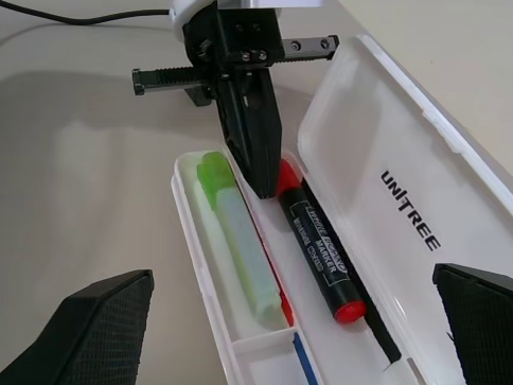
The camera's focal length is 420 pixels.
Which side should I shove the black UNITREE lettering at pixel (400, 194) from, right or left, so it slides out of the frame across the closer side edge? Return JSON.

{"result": "left"}

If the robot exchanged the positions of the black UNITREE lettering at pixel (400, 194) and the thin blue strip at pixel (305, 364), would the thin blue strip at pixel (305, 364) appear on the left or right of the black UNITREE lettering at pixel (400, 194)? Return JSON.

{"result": "right"}

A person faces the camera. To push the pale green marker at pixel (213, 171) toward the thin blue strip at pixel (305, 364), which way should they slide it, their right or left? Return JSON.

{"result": "left"}

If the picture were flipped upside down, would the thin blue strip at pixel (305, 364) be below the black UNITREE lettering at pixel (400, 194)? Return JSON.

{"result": "no"}

